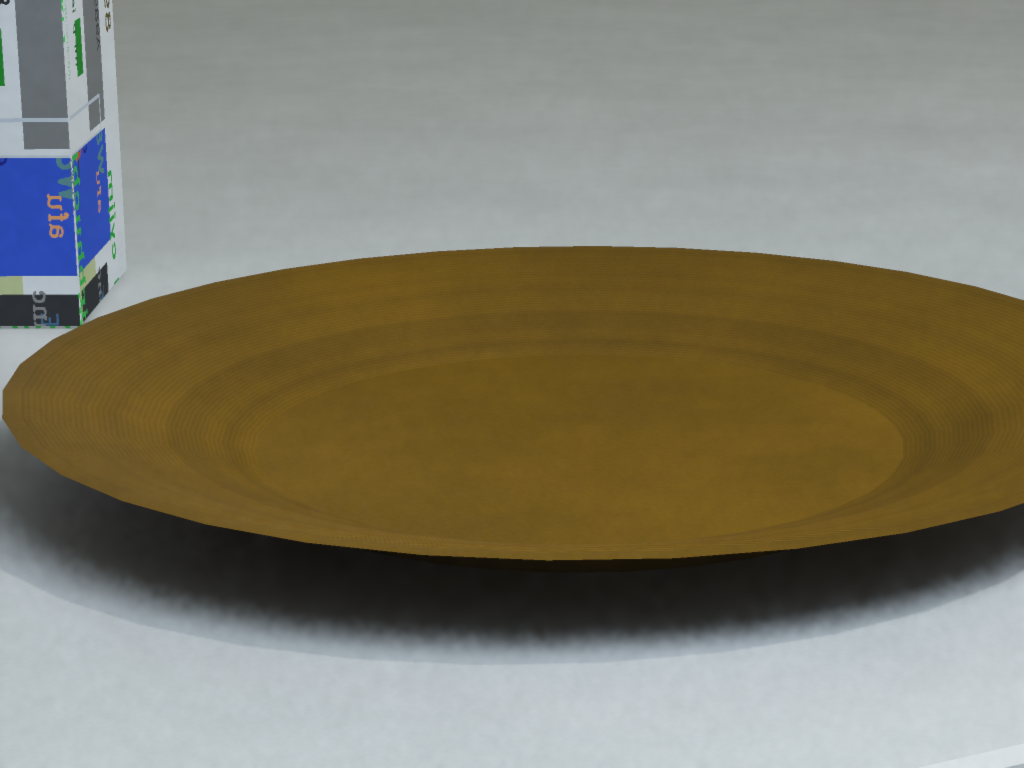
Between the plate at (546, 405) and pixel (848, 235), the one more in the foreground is the plate at (546, 405).
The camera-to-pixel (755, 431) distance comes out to 491 millimeters.
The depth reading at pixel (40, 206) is 585 millimeters.
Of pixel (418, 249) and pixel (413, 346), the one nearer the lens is pixel (413, 346).
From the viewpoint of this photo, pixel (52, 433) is 450 millimeters away.
